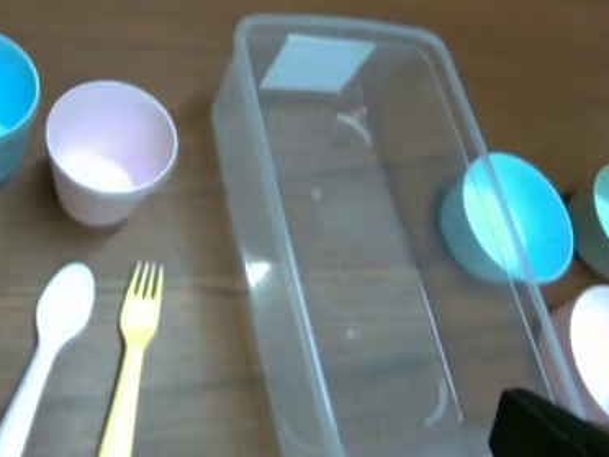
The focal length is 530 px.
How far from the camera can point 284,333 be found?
33.4 cm

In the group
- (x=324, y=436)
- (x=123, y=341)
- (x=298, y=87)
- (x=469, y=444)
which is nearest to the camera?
(x=324, y=436)

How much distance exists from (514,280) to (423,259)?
0.09 m

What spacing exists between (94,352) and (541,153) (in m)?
0.51

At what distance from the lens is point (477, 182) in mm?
416

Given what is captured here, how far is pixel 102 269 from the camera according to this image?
35.7 centimetres

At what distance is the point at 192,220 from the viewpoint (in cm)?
40.1

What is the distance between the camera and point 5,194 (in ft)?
1.13

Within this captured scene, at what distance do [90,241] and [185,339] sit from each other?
0.316ft

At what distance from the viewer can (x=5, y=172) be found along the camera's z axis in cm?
33.0

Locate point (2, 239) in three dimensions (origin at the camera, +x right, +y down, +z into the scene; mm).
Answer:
(-202, 8, 333)

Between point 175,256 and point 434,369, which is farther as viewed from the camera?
point 434,369

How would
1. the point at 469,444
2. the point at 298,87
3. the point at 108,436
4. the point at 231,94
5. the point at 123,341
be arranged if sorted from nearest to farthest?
1. the point at 108,436
2. the point at 123,341
3. the point at 231,94
4. the point at 469,444
5. the point at 298,87

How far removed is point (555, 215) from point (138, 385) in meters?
0.40

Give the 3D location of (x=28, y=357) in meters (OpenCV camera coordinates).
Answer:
(-0.173, 0.082, 0.316)

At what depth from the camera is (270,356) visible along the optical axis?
0.37m

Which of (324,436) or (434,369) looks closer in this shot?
(324,436)

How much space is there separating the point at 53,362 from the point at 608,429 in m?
0.47

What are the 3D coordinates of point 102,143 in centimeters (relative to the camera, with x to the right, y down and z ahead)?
(-14.3, -6.0, 35.9)

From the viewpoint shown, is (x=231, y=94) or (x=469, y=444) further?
(x=469, y=444)

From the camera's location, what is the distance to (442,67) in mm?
435

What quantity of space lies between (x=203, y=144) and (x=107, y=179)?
8.8cm

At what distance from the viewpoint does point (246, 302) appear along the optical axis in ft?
1.30
